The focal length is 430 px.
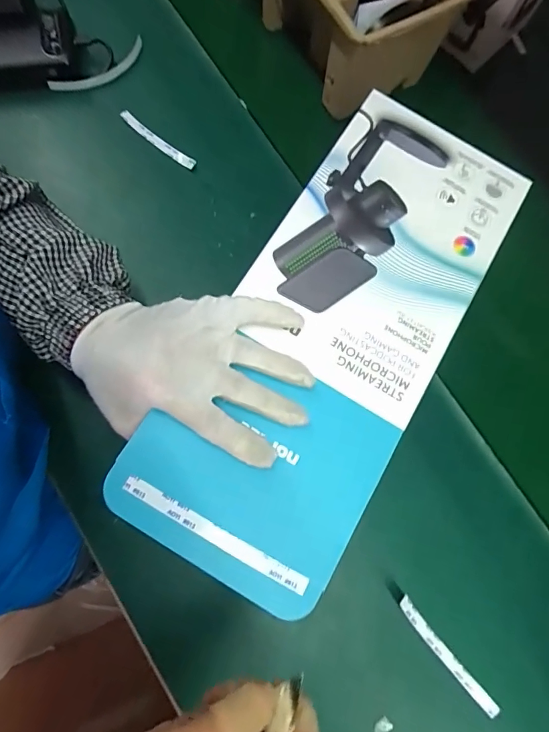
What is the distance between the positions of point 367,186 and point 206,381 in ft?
0.642

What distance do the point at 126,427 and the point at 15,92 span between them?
419 millimetres

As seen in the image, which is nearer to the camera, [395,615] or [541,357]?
[395,615]

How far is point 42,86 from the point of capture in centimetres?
45.4

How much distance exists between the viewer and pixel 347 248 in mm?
313

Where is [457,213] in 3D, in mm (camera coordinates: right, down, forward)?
(141, -117, 331)

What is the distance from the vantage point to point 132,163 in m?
0.464

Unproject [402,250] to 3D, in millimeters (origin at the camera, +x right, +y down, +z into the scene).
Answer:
(94, -85, 317)

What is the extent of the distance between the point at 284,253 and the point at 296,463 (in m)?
0.146

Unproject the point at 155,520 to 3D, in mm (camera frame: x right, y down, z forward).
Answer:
(-70, 91, 253)

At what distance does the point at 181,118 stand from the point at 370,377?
0.367 m

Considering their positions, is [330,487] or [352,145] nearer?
[330,487]

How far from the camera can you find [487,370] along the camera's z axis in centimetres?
91.4

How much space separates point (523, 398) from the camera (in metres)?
0.875

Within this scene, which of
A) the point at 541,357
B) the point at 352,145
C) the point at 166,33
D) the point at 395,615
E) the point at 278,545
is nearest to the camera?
the point at 278,545

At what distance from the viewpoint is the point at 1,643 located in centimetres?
101.1

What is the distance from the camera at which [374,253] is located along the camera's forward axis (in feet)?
1.025

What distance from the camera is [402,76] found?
467 mm

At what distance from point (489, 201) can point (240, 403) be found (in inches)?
10.03

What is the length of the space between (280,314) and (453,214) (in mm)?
165

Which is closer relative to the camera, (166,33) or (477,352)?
(166,33)

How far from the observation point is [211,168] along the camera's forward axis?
1.460 feet

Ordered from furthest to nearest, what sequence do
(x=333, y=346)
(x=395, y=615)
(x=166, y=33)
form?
1. (x=166, y=33)
2. (x=395, y=615)
3. (x=333, y=346)
